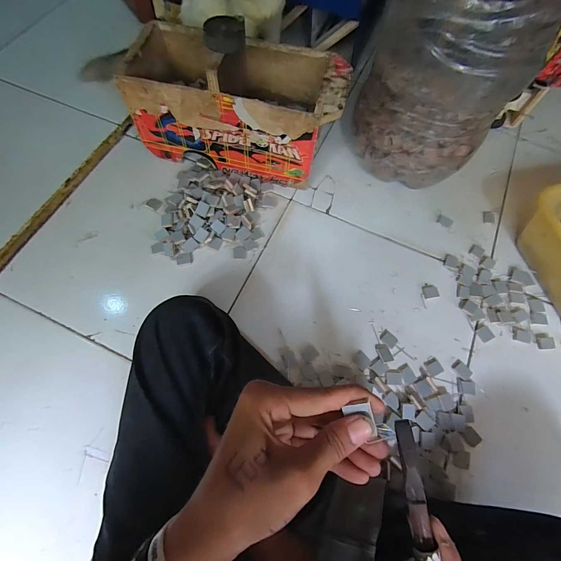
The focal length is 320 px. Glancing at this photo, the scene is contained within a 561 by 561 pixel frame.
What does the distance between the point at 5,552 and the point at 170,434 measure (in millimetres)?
293

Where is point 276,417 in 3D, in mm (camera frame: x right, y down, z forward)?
(-3, 91, 215)

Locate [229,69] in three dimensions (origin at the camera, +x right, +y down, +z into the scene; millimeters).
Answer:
(-85, -349, 536)

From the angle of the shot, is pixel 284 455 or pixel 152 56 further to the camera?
pixel 152 56

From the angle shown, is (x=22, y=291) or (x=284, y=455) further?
(x=22, y=291)

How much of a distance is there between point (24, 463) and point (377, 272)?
0.624 meters

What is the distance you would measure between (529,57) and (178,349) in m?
0.583

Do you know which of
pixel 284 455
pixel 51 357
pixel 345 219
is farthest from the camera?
pixel 345 219

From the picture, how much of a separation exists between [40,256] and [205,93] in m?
0.398

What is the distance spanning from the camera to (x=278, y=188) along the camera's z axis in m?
0.648

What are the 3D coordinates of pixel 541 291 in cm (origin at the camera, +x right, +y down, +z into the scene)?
(47.0, 1.9, 58.2)

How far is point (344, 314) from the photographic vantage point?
21.92 inches

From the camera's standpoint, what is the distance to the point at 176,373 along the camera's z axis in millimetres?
388

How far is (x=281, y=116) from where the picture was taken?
51.7 centimetres

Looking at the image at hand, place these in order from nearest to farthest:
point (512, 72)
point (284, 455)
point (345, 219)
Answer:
point (284, 455) → point (512, 72) → point (345, 219)

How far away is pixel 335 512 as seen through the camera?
0.376m

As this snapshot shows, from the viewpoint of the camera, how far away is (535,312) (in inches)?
22.16

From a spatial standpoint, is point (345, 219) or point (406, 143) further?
point (345, 219)

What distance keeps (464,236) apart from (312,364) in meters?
0.393

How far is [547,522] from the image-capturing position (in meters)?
0.335

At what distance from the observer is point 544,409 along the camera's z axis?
51.1 centimetres

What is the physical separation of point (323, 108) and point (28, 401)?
637 mm

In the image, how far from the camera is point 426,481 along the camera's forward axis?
0.462 meters
